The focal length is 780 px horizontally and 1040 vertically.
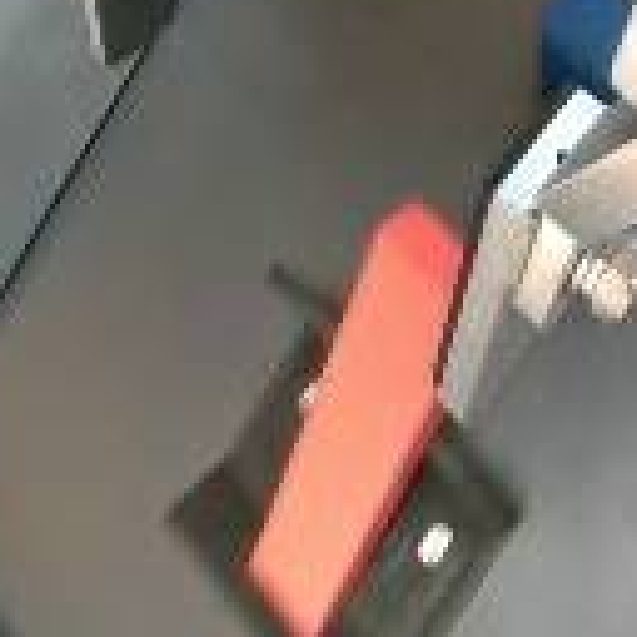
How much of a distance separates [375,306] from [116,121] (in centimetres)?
22.3

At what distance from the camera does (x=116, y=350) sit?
16.45 inches

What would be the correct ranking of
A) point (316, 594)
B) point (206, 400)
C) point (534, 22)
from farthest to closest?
point (206, 400) → point (534, 22) → point (316, 594)

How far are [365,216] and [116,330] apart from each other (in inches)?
5.66

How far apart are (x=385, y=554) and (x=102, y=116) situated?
23.5 centimetres

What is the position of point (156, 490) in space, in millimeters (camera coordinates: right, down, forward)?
(-85, 68, 402)

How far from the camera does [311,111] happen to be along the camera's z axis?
15.77 inches

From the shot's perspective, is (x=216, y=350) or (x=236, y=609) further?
(x=216, y=350)

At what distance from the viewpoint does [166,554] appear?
39.7 cm

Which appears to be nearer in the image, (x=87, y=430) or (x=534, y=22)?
(x=534, y=22)

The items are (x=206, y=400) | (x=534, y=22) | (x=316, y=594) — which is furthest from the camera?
(x=206, y=400)

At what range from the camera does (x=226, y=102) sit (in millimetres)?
414

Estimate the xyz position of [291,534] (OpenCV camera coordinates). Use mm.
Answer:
(-12, 70, 332)

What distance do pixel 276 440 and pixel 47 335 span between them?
0.486ft

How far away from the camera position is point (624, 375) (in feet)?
1.136

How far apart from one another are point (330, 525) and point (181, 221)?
162 mm

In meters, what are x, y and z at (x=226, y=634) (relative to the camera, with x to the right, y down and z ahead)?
(-0.046, 0.118, 0.384)

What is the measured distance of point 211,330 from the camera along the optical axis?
0.403m

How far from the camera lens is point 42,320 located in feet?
1.421

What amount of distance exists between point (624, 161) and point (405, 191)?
27.7 centimetres

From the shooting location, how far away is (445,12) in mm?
386

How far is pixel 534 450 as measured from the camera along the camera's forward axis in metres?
0.353

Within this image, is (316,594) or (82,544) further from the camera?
(82,544)
